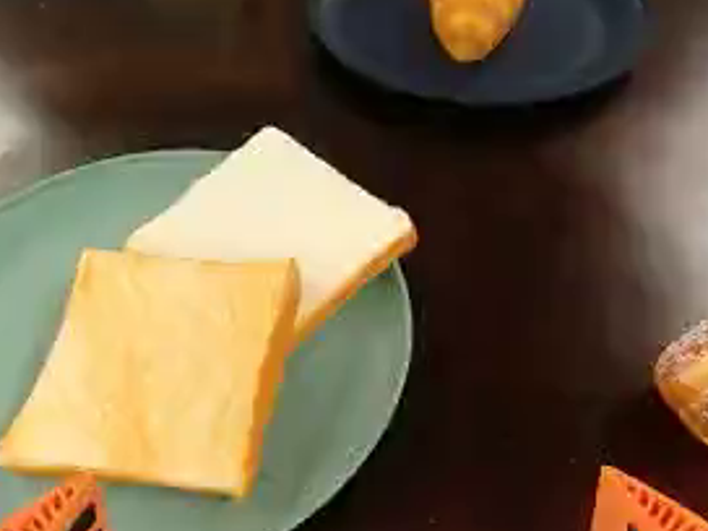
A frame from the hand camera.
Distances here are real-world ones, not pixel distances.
Operator: Quick check: how far is the spot at (342, 42) from the spot at (553, 212)?
Robot: 0.202 meters.
Operator: is the dark plate located at (597, 45) further away than 0.3 meters from cam
Robot: Yes.
Operator: What's the range from the camera to the table located at (534, 248)?
Robot: 0.349 meters.
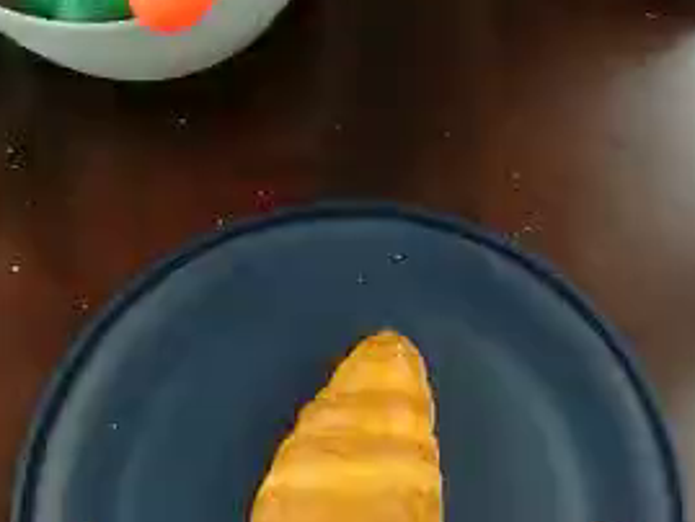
Operator: Quick check: how far is the spot at (117, 171) from the dark blue plate located at (161, 414)?
Robot: 0.111 meters.
Operator: is the dark blue plate located at (161, 414) further away than 0.6 meters from cam
Robot: No.
Operator: What's the range from the camera to the spot at (592, 171)?
Robot: 0.284 meters.
